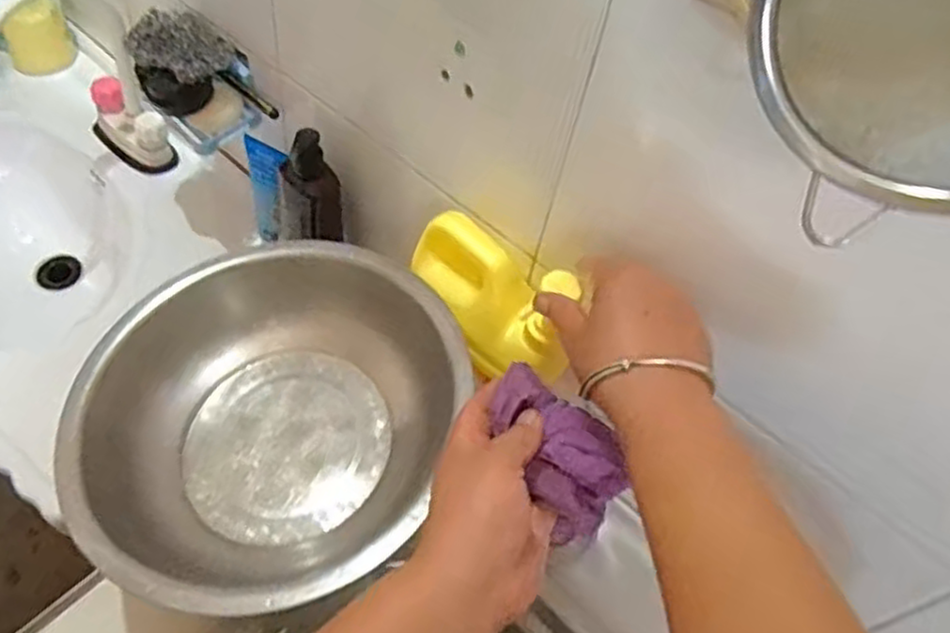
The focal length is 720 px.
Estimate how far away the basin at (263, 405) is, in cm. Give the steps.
Edges: (69, 389), (476, 389)
True size ≈ 29.9 cm
Size in pixels = 476 - 69 = 407 px
Distance = focal length * true size / size in pixels = 720 * 29.9 / 407 = 52.9 cm
